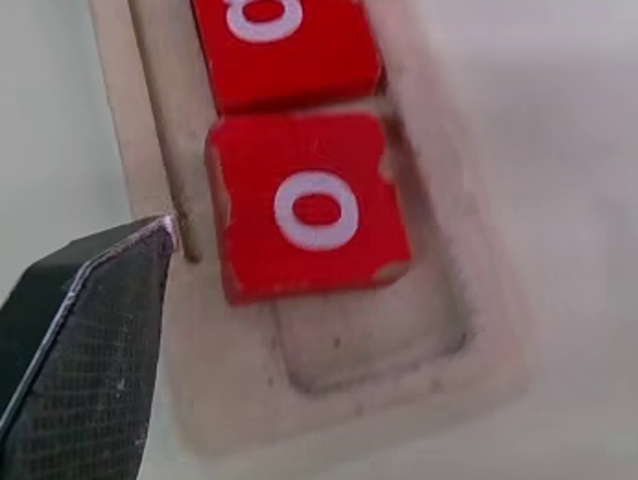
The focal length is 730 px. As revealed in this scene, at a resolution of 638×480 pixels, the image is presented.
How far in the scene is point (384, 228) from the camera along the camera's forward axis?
0.375 feet

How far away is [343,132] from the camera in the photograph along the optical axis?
0.121 meters

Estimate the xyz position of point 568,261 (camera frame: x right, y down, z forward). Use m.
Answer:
(0.043, 0.004, 0.124)

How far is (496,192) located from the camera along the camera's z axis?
0.421 feet

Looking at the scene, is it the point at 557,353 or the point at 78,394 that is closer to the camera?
the point at 78,394

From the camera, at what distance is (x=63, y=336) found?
6.9 centimetres

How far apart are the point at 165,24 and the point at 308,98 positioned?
3.1 cm

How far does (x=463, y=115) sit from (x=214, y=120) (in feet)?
0.151

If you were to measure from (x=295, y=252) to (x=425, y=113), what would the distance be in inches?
1.55

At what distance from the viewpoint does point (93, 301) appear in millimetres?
75

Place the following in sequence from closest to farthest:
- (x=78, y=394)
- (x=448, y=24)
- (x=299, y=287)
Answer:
(x=78, y=394), (x=299, y=287), (x=448, y=24)

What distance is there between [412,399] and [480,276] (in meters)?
0.023

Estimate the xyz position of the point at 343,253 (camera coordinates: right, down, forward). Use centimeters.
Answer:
(0.4, 0.2, 11.2)

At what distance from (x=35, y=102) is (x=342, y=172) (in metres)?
0.056

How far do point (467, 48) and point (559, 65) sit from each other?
0.019m

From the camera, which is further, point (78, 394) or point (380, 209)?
point (380, 209)

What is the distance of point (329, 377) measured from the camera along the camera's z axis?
115mm

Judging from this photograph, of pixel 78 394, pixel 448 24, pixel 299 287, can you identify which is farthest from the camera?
pixel 448 24

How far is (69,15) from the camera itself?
13.5 cm

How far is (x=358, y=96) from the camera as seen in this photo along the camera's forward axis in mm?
128

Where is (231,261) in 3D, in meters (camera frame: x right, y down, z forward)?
(-0.013, 0.003, 0.111)

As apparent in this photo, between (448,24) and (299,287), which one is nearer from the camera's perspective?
(299,287)

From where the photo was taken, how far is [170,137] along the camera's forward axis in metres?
0.125
